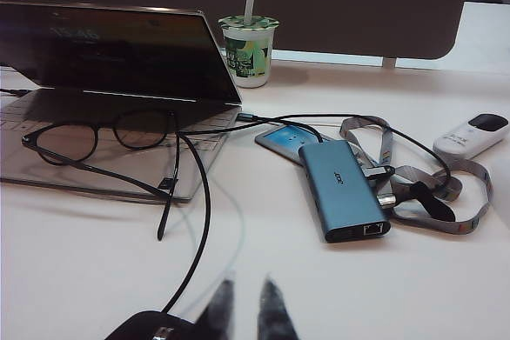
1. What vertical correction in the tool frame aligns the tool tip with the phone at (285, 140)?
6.8 inches down
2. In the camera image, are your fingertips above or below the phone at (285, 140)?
below
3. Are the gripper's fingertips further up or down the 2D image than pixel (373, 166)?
down
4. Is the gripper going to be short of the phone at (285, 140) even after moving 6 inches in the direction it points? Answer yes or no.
yes
